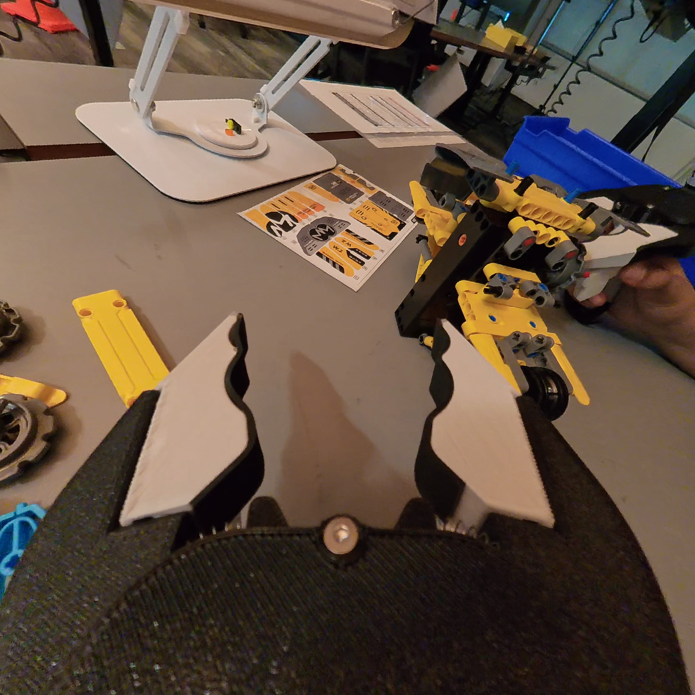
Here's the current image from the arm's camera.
How far back from the lens is the spot at (x=337, y=192) in cm? A rough figure will do. Spell it out.
Thirty-four centimetres

Tell me the distance between the camera and the spot at (x=501, y=120). [cm] A rough figure will do. Spell it out.
Four hundred seventeen centimetres

Identify the one closer to the camera: the spot at (x=281, y=577) or the spot at (x=79, y=230).
The spot at (x=281, y=577)

What's the z-distance of the spot at (x=661, y=498) from the camera in cm? A rough figure will do. Spell it out.
Twenty-three centimetres

